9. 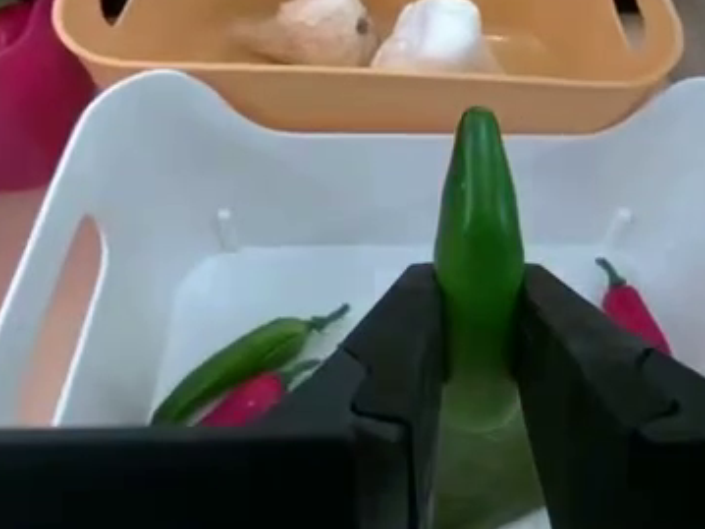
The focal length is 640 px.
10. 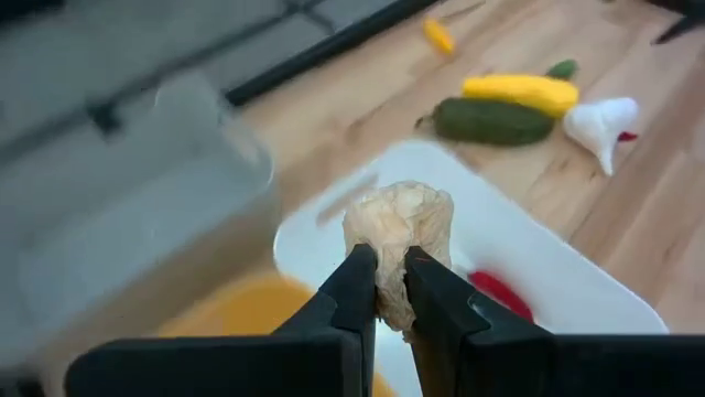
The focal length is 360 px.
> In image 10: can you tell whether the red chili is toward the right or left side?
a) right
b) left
a
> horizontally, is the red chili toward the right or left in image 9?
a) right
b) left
b
